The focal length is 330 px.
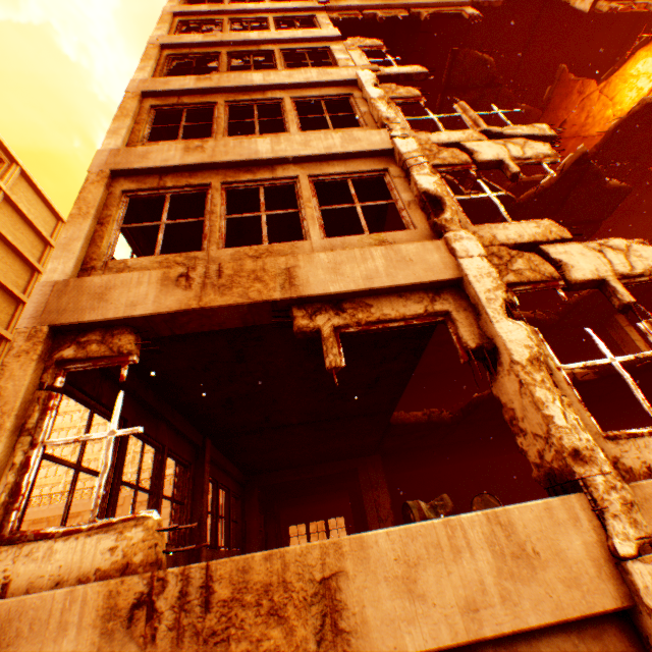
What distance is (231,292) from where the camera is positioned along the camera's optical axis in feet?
12.2

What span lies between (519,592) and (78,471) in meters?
4.42

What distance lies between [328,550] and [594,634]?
1851mm

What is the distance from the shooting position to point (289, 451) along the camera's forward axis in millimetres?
10062

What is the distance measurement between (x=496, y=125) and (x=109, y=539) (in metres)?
19.1

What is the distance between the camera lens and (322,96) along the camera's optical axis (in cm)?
705

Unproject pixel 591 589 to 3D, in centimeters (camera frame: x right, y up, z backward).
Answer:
(182, -180, -223)

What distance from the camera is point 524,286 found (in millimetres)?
4047

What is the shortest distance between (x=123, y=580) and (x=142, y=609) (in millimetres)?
234

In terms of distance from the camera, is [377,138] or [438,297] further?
[377,138]

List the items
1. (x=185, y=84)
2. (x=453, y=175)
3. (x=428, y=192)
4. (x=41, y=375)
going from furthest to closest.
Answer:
1. (x=453, y=175)
2. (x=185, y=84)
3. (x=428, y=192)
4. (x=41, y=375)

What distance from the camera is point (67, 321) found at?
137 inches

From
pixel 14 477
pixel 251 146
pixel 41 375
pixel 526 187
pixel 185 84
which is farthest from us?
pixel 526 187

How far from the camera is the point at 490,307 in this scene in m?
3.52

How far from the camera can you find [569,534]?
2412 mm

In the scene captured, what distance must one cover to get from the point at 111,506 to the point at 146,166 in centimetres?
495

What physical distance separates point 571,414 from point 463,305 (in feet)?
4.89

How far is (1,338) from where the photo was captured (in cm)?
2103

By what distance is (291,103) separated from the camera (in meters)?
6.93

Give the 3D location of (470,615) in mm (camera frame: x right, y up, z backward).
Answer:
(951, -1912, -2150)

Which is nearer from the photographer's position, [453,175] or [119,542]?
[119,542]

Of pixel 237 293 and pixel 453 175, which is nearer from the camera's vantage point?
pixel 237 293

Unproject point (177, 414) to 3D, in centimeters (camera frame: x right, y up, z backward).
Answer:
(-286, -170, -629)
